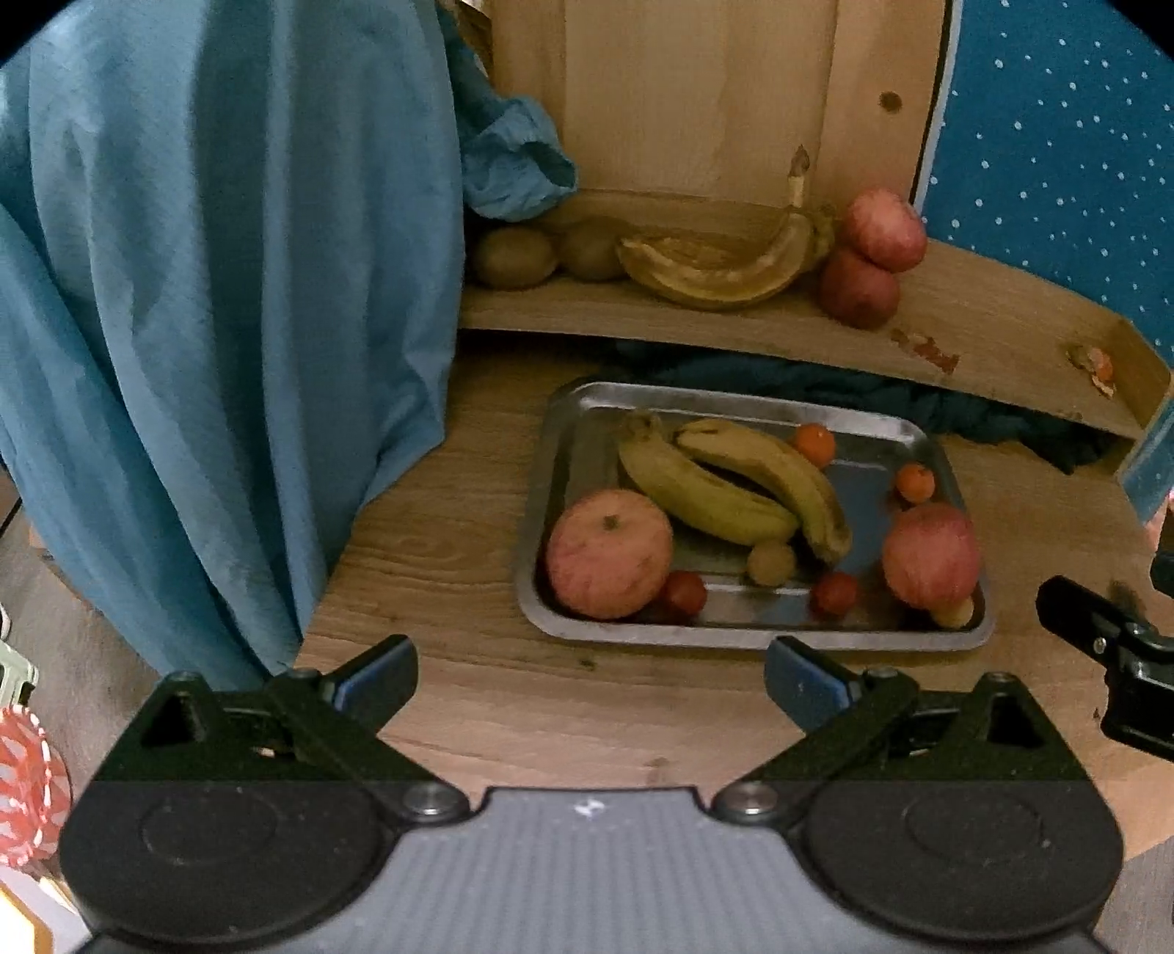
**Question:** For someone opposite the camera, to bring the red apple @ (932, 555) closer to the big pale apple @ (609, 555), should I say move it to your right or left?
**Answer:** right

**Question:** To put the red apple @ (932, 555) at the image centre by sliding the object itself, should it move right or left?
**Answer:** left

